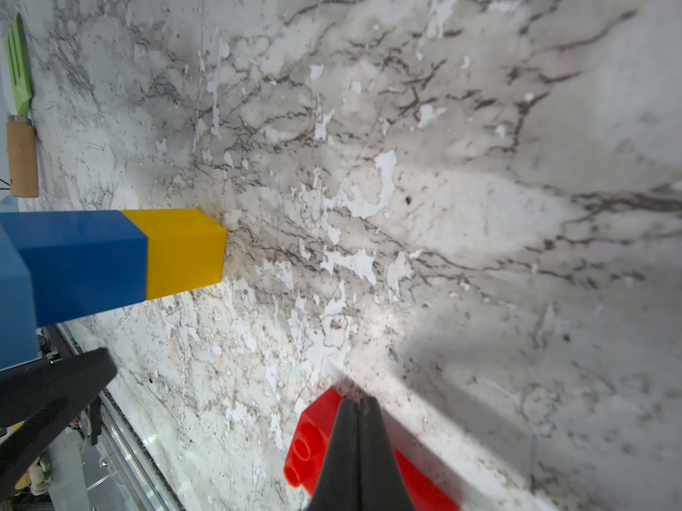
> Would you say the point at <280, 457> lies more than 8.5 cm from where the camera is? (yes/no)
yes
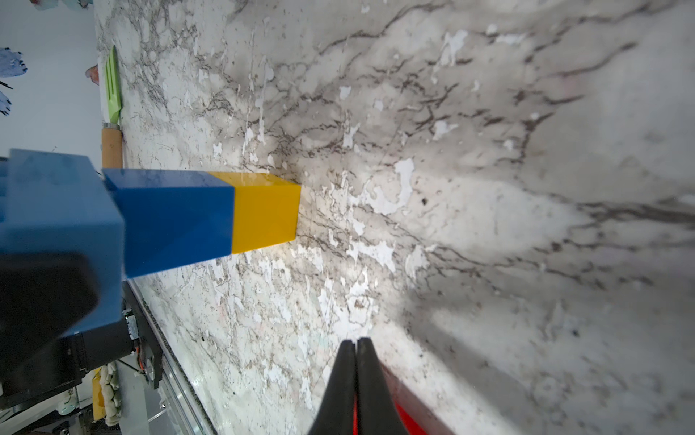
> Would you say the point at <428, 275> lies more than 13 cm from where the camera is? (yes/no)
no
